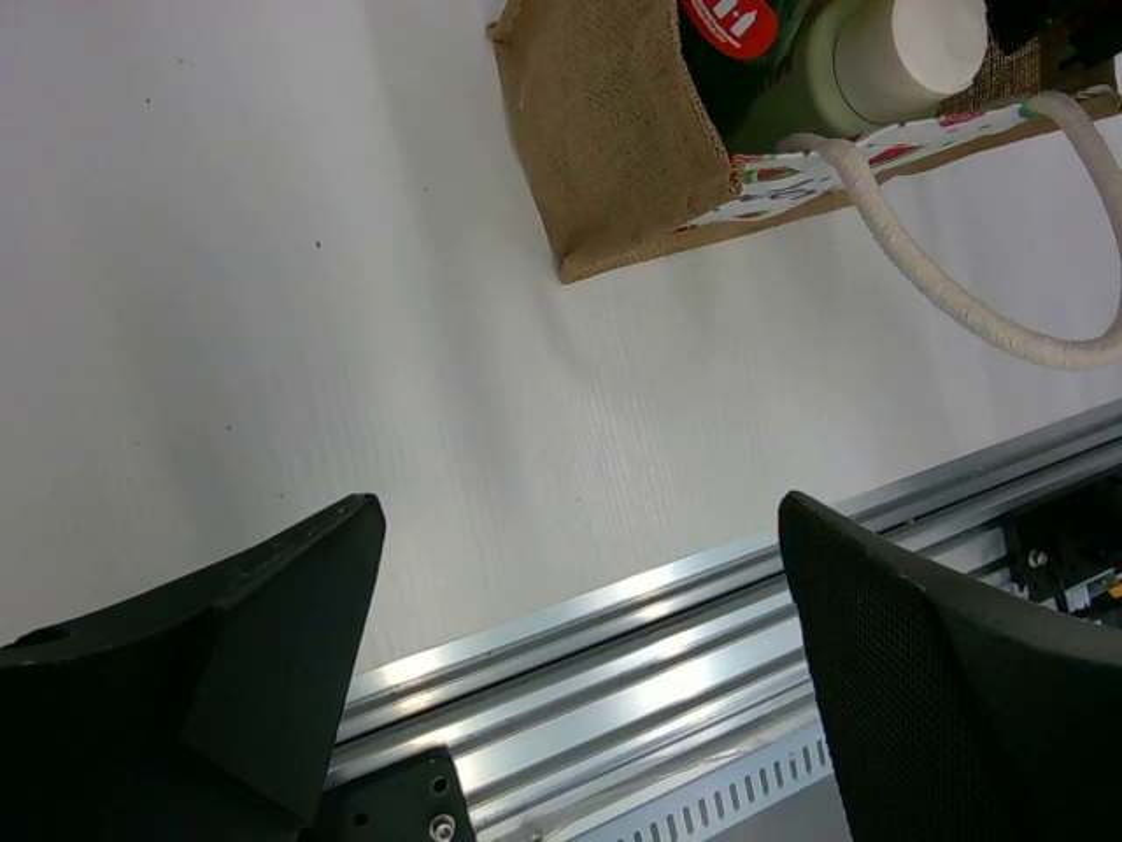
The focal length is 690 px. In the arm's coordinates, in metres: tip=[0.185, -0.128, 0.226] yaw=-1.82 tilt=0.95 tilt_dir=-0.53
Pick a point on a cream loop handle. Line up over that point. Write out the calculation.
Cream loop handle: at (1077, 355)
Going straight down, the gripper lands at: (429, 470)
Offset right in the image ≈ 0.191 m
Offset up in the image ≈ 0.043 m
Image right, in the arm's axes = (cos(yaw), sin(yaw)) = (cos(-1.82), sin(-1.82)) = (-0.247, -0.969)
Image up, in the arm's axes = (-sin(yaw), cos(yaw)) = (0.969, -0.247)
Move = offset right × image right + offset up × image up = 0.191 × (-0.247, -0.969) + 0.043 × (0.969, -0.247) = (-0.006, -0.196) m
Goal = tip + move = (0.185, -0.128) + (-0.006, -0.196) = (0.179, -0.324) m
Length of the move = √((-0.006)² + (-0.196)²) = 0.196 m
Lined up before the move (within 0.02 m)? 0.196 ≥ 0.02, so no
